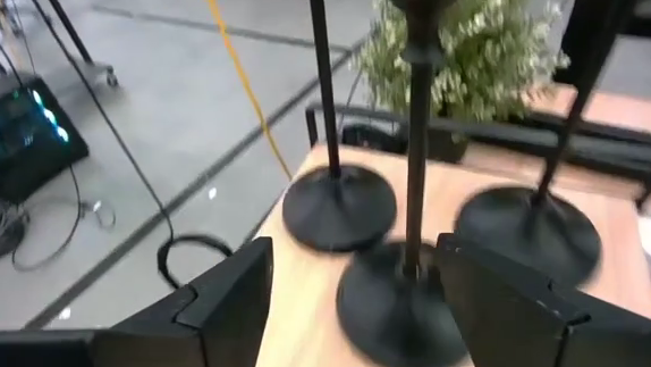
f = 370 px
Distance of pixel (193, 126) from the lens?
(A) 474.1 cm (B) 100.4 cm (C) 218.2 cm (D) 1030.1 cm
(C) 218.2 cm

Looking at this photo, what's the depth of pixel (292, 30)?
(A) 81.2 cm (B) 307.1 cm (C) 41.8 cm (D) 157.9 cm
(B) 307.1 cm

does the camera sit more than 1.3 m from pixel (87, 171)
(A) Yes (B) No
(A) Yes

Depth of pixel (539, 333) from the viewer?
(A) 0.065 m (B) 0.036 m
(A) 0.065 m

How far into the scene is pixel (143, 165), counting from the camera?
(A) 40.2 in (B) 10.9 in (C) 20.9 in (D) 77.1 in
(D) 77.1 in

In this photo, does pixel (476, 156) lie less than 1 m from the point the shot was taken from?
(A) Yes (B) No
(A) Yes

